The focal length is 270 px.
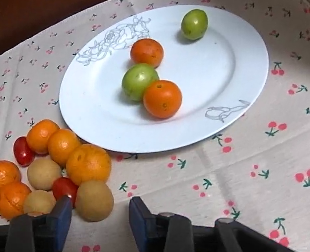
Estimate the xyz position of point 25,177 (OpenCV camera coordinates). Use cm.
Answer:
(-11.8, 4.8, 22.5)

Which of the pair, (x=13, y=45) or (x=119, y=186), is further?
(x=13, y=45)

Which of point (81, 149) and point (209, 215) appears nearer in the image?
point (209, 215)

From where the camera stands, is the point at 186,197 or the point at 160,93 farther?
the point at 160,93

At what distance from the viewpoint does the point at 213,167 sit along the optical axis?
0.18m

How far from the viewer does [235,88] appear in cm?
21.2

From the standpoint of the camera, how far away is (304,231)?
139 millimetres

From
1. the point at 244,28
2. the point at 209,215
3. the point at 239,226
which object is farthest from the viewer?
the point at 244,28

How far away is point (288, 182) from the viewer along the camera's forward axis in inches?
6.37

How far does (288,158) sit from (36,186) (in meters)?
0.19

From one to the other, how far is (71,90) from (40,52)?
0.14 m

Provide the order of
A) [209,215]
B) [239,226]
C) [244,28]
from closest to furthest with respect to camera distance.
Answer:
[239,226], [209,215], [244,28]

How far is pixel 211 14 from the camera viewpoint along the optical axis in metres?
0.28

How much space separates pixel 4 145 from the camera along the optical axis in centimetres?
26.1

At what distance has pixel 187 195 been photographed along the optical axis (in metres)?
0.18

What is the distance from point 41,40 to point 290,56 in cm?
34.6

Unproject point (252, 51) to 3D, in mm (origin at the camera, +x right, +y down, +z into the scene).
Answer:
(90, -67, 230)

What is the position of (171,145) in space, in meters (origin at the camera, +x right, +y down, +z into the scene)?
(0.012, 0.013, 0.191)

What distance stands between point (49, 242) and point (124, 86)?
161 mm

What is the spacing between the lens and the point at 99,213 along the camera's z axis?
0.554ft

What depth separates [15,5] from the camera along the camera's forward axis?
0.38m

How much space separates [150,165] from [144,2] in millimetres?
259

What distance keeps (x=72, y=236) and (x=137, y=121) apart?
10.6 cm
